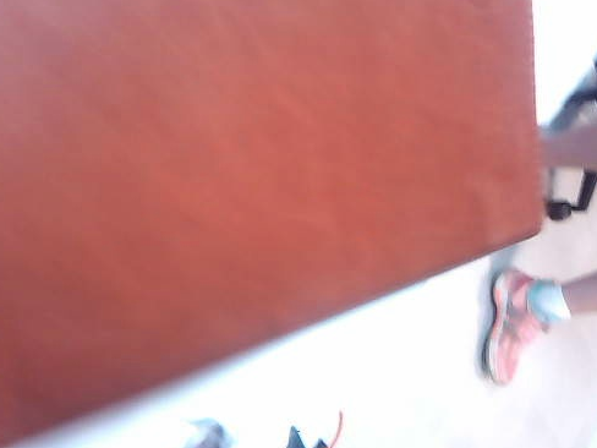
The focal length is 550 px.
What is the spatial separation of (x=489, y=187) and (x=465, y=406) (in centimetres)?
133.1

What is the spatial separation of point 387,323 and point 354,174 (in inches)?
42.93

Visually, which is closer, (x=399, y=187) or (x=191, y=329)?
(x=191, y=329)

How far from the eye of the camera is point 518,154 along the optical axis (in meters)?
0.193

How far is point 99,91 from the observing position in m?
0.108

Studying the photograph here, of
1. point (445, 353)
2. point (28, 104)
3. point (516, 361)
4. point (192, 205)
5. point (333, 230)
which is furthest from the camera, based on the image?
point (516, 361)

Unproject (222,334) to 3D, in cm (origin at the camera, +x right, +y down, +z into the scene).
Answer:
(-1.8, 2.6, 13.0)

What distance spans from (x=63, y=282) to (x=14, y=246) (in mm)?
11

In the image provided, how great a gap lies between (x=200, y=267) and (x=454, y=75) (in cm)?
9.9

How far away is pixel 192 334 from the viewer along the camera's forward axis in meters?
0.125

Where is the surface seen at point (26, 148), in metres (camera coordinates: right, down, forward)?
(-0.049, -0.014, 0.102)

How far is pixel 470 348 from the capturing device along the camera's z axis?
54.20 inches

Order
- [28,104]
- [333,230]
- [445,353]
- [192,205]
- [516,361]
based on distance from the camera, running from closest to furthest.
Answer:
[28,104] < [192,205] < [333,230] < [445,353] < [516,361]

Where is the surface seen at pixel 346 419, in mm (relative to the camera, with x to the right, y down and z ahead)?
(99, 401, 1141)

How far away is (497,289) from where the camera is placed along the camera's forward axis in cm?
140.7

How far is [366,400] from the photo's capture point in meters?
1.173

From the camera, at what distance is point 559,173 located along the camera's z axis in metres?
1.558

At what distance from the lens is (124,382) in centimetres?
11.7

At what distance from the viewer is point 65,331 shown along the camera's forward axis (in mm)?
109

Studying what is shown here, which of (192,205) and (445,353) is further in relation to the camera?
(445,353)

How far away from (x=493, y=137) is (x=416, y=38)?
0.155 ft

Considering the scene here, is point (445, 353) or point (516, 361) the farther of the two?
point (516, 361)

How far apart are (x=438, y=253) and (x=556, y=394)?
1.700m
